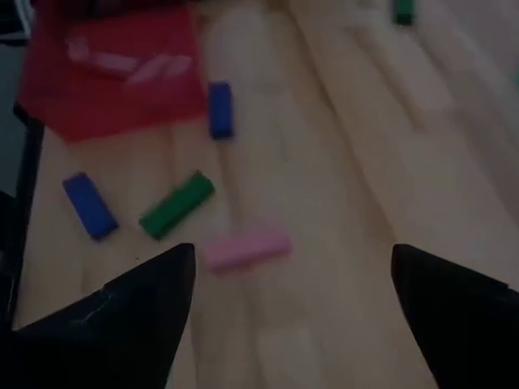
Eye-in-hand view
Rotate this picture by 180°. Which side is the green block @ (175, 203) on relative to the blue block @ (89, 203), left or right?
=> Left.
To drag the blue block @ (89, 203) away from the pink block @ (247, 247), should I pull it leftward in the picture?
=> Yes.
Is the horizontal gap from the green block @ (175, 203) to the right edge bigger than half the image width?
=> Yes.
